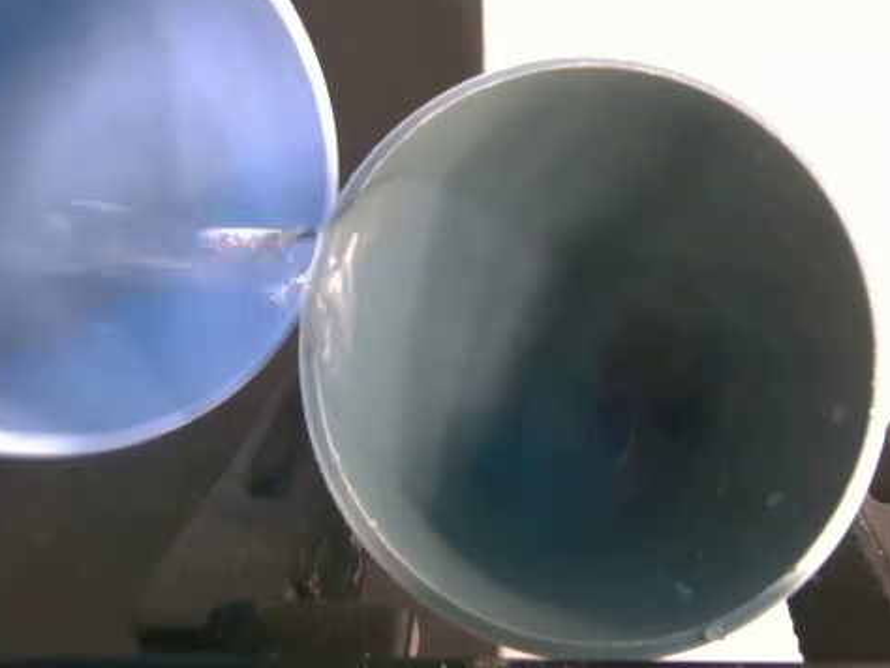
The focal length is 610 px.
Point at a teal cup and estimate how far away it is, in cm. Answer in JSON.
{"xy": [599, 359], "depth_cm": 13.6}
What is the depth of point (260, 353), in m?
0.097
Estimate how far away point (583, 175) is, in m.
0.096
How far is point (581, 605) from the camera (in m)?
0.077
